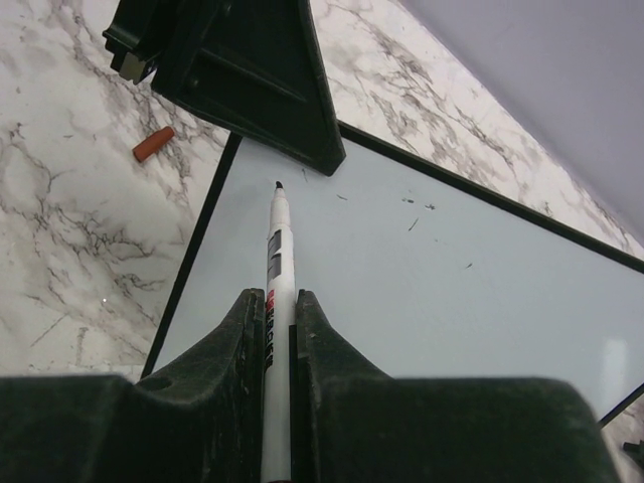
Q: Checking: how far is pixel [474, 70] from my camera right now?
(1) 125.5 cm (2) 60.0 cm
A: 2
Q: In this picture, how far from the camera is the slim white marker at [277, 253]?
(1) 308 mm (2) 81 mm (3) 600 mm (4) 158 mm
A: 4
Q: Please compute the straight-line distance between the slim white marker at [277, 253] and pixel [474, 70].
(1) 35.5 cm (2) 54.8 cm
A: 2
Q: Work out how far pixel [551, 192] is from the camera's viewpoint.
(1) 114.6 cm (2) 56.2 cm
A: 2
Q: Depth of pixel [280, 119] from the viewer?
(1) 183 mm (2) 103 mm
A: 1
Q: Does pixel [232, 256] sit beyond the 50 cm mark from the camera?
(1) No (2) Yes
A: 1
